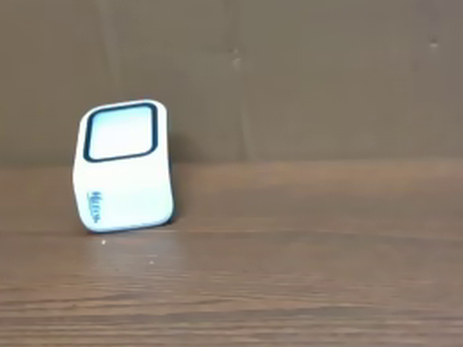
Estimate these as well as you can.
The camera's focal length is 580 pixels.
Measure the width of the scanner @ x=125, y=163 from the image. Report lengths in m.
0.089m
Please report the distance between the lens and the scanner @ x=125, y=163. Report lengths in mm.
525mm
